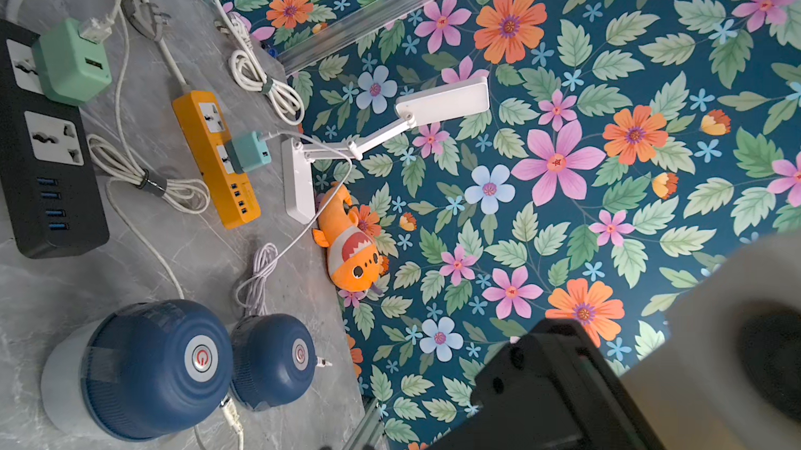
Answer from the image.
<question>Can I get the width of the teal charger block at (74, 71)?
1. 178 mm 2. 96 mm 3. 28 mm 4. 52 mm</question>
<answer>4.</answer>
